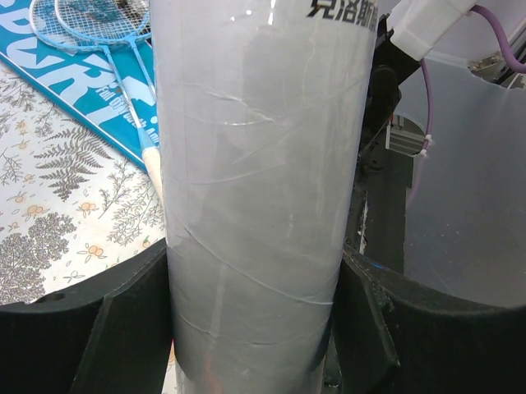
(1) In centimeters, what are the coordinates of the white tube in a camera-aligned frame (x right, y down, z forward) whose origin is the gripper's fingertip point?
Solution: (0.3, -4.4, -7.9)
